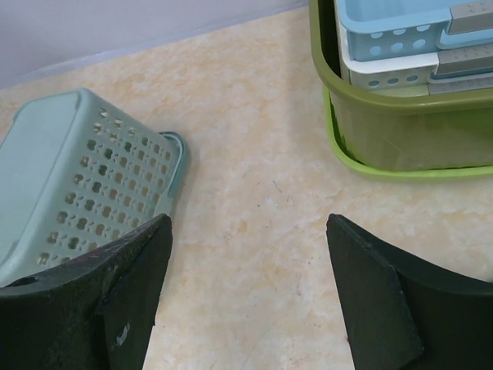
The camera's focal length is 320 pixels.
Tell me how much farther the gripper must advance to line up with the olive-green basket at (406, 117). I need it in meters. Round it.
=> That'd be 0.12 meters.
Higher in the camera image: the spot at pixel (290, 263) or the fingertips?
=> The fingertips are higher in the camera image.
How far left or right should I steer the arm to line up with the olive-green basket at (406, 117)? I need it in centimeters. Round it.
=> Maybe 12 centimeters right.
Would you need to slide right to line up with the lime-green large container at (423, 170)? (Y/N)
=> Y.
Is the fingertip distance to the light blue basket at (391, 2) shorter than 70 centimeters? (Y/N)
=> Y.
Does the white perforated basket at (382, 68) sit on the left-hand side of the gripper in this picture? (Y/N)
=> N.
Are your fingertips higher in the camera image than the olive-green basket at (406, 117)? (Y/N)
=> N.
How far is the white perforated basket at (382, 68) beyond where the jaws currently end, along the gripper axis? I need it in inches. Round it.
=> 5 inches or so.
